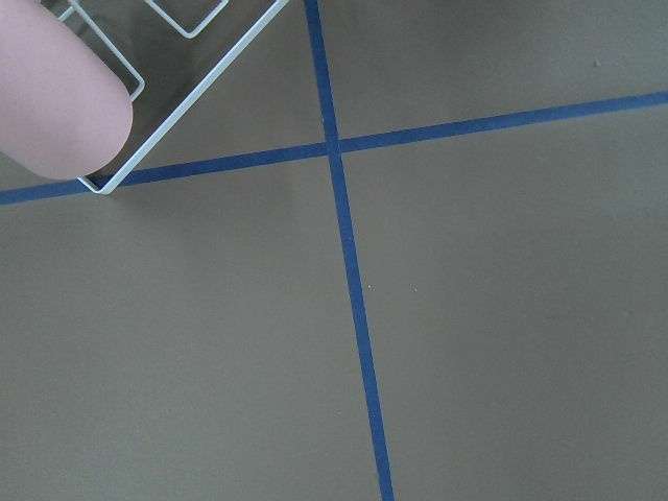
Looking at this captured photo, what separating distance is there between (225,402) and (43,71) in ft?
0.811

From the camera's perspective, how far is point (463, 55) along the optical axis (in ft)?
1.182

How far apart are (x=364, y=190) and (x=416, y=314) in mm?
102

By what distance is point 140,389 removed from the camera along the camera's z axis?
0.363 m

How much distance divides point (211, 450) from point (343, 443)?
100 millimetres

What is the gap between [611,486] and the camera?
38.0cm

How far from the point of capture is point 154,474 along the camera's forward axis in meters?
0.366

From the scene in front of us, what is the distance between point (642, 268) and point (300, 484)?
0.311 meters

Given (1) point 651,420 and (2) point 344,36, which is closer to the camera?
(2) point 344,36

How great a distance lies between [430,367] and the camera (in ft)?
1.215

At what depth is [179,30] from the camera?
0.340 m

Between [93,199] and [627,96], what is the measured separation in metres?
0.406

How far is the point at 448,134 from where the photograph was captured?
0.363m

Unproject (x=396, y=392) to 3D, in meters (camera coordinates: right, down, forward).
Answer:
(0.047, 0.106, 0.370)

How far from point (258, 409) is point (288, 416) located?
0.077 ft

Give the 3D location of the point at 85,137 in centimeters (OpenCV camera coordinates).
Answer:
(-13.8, -6.4, 26.8)

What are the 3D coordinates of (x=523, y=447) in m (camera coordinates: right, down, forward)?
(0.147, 0.150, 0.376)

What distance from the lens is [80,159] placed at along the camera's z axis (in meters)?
0.277

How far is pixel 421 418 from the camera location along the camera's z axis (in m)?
0.372
